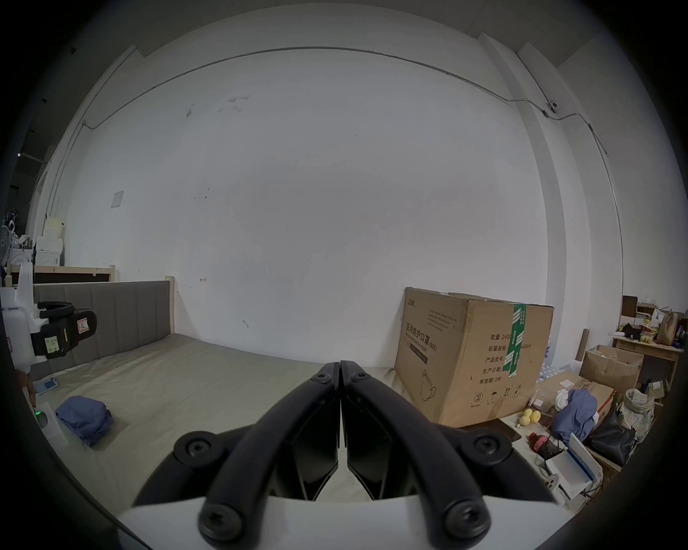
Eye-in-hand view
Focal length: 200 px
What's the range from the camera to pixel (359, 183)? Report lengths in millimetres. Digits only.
1139
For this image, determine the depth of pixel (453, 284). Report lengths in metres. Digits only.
1.158
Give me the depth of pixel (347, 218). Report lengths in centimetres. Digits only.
114.0
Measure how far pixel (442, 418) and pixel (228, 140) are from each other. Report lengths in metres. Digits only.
1.987
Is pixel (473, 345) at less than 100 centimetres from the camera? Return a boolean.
True
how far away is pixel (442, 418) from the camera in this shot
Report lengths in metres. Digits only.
0.551
